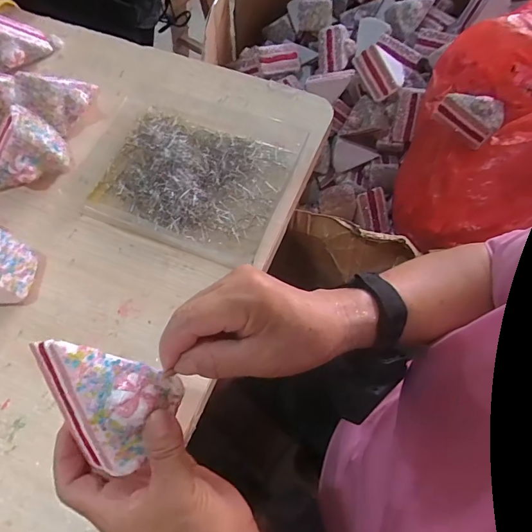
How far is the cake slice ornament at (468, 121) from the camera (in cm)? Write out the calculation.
Opposite edges: (446, 94), (495, 132)
True size: about 10.1 cm
Apparent size = sqrt((495 - 446)^2 + (132 - 94)^2) = 62 px
Focal length: about 420 px
Depth = focal length * true size / apparent size = 420 * 10.1 / 62 = 68.4 cm
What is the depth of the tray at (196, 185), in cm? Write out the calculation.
Opposite edges: (123, 142), (279, 203)
True size: about 18.4 cm
Apparent size = sqrt((279 - 123)^2 + (203 - 142)^2) = 168 px
Depth = focal length * true size / apparent size = 420 * 18.4 / 168 = 46.0 cm
